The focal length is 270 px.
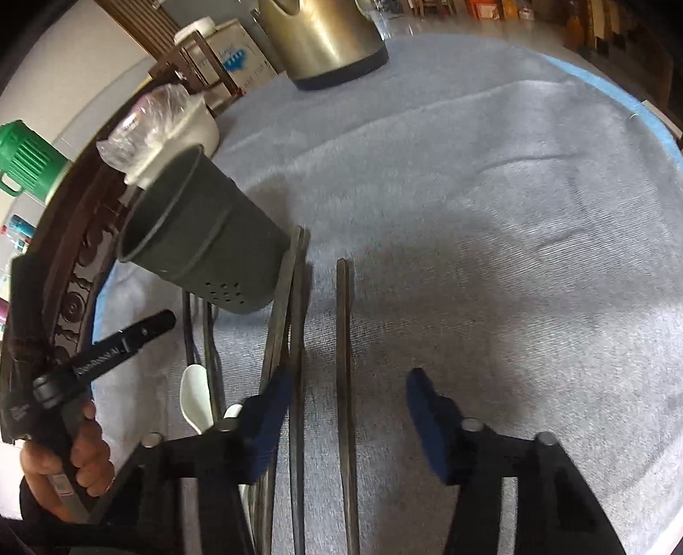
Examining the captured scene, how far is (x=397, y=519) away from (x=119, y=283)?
474 millimetres

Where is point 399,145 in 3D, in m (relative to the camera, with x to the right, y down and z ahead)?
(0.047, -0.110, 0.201)

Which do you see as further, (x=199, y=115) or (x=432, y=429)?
(x=199, y=115)

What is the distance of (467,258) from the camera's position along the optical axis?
141 mm

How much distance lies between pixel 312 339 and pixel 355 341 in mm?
27

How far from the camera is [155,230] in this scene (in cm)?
10.3

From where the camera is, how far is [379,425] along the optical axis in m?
0.122

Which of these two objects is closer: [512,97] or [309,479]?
[309,479]

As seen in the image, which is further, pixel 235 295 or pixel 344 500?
pixel 235 295

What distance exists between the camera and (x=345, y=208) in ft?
0.629

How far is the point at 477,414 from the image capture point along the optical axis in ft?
0.349

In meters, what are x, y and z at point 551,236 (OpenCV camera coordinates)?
(0.125, -0.028, 0.125)

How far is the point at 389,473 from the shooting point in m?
0.109

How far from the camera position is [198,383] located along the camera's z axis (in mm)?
174

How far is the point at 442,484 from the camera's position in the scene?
0.096m

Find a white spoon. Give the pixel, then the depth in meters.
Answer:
[194, 397], 0.170 meters

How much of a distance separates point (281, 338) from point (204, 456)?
102 mm

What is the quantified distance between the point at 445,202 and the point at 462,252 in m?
0.039
